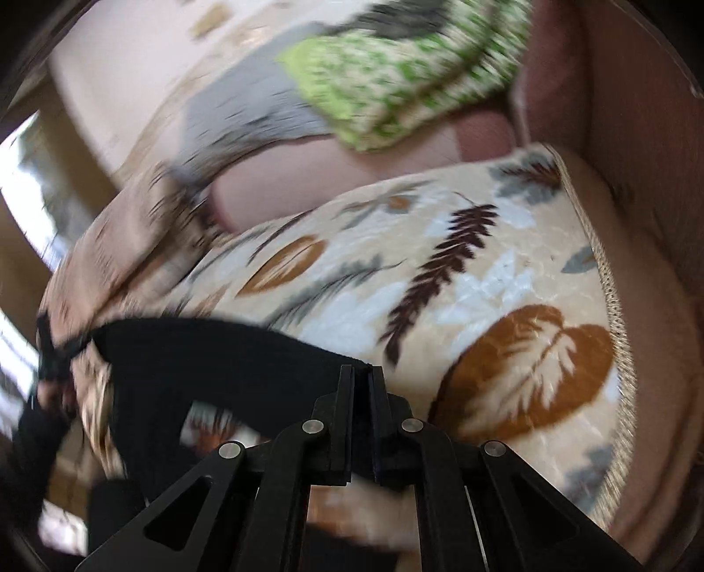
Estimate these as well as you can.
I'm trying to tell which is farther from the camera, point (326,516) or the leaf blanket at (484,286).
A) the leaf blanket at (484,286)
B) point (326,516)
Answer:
A) the leaf blanket at (484,286)
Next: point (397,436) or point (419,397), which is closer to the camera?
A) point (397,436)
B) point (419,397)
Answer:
A) point (397,436)
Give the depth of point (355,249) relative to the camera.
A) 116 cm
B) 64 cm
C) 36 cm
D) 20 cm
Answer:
C) 36 cm
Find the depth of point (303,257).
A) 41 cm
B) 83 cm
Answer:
A) 41 cm
